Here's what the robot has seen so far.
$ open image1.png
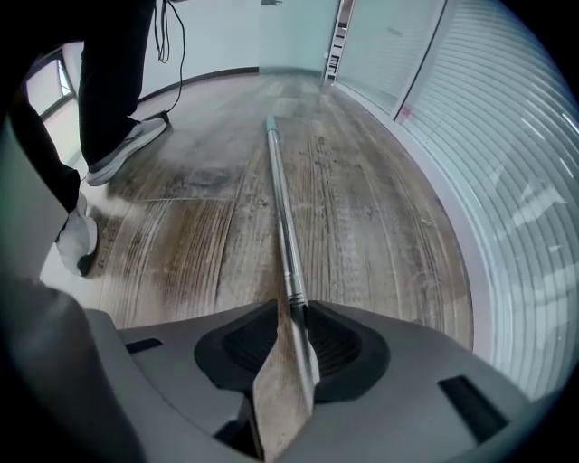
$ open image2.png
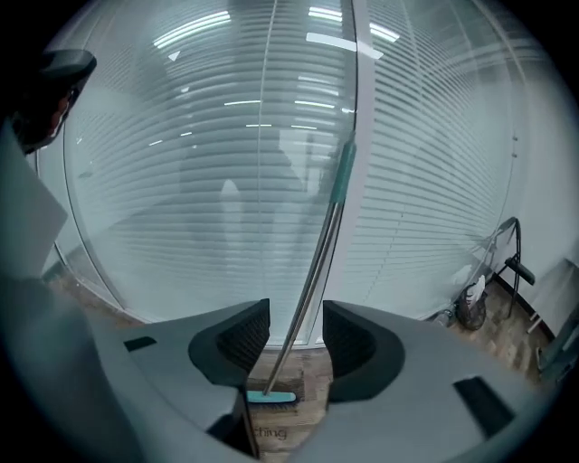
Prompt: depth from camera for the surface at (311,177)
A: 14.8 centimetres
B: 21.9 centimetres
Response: B

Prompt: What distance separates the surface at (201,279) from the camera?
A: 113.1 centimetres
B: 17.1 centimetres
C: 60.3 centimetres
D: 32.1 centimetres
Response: D

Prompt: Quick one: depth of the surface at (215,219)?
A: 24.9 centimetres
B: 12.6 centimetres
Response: A

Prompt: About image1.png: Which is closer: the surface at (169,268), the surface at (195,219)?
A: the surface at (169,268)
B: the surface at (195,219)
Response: A

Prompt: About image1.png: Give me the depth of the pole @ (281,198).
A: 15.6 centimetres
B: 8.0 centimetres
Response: A

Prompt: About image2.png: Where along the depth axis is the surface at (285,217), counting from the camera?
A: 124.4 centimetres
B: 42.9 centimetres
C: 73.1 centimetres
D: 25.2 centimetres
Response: D

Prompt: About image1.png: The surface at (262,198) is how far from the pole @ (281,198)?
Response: 2.3 centimetres

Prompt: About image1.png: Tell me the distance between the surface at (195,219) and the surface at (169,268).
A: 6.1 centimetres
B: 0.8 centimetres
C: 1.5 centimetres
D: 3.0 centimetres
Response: A

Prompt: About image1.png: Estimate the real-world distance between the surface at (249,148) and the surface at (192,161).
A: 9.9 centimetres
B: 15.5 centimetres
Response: A

